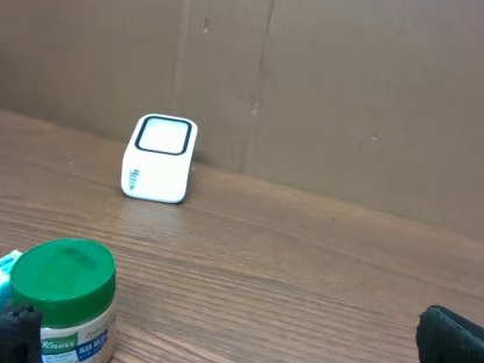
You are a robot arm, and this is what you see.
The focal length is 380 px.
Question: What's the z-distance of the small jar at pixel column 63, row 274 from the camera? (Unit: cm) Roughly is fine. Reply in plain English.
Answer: The camera sees the small jar at pixel column 63, row 274 at a depth of 25 cm.

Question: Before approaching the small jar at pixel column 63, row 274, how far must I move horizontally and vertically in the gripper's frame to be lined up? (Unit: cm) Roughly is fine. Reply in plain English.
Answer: The alignment correction needed for the small jar at pixel column 63, row 274 in the gripper frame is 12 cm left and 9 cm down.

